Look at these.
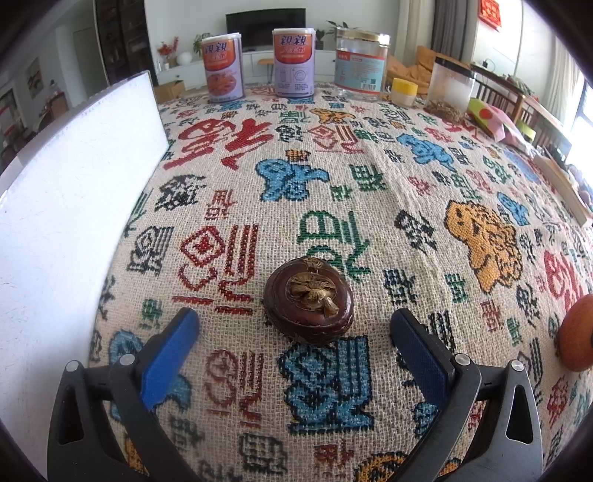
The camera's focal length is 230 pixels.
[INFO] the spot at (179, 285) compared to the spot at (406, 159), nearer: the spot at (179, 285)
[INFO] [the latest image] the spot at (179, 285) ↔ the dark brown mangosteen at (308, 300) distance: 80 mm
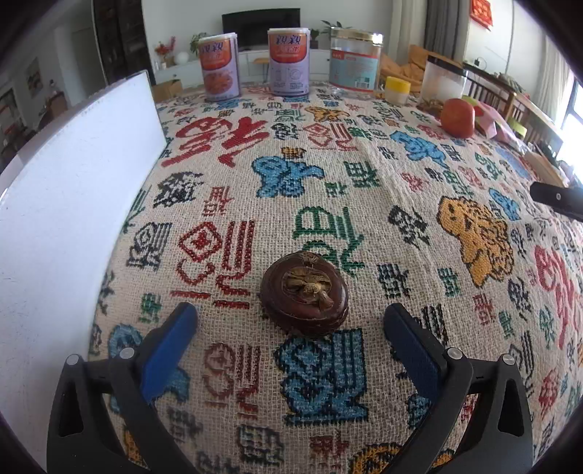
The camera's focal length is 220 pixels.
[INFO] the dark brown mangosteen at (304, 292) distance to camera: 99 mm
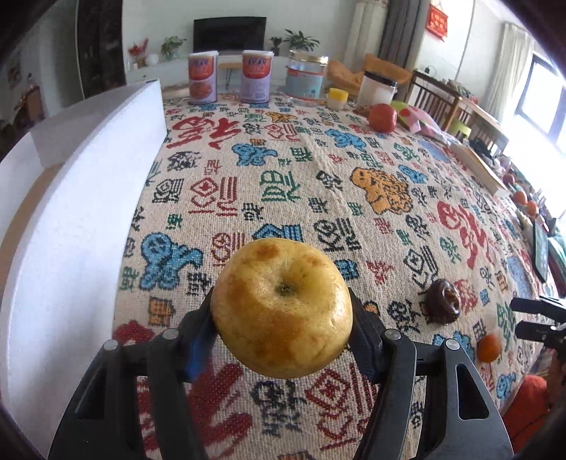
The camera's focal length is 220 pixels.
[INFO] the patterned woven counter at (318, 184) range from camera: 253 mm
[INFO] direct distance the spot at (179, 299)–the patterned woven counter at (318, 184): 195 mm
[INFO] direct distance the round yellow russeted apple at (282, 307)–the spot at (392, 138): 462 mm
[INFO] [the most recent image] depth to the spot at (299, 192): 240 mm
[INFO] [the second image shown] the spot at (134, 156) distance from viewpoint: 164 mm
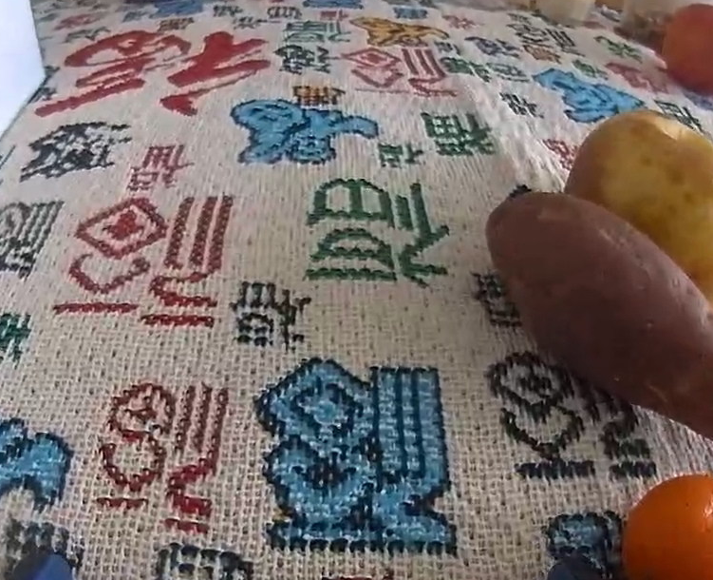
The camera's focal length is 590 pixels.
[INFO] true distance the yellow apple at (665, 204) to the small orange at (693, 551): 92 mm
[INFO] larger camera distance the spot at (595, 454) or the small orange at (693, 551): the spot at (595, 454)
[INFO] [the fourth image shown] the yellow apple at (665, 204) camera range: 146 mm
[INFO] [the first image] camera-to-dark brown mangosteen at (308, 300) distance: 97 mm
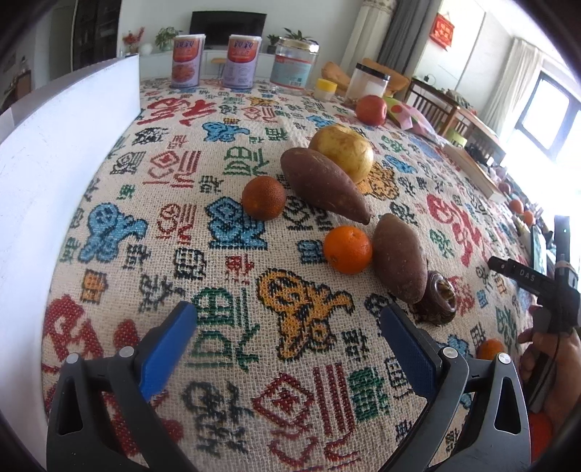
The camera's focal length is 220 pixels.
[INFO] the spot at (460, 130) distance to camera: 2046 mm
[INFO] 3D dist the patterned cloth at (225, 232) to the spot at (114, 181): 130 mm
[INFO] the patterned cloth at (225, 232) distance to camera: 154 mm
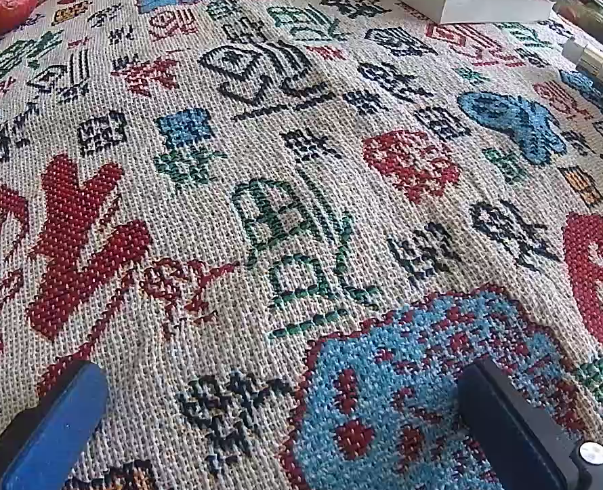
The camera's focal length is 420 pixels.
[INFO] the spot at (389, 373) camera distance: 114 mm
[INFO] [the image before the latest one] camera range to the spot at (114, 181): 159 mm
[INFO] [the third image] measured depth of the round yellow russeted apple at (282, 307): 75 mm
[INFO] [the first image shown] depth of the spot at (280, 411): 86 mm
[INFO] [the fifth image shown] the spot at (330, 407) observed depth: 96 mm
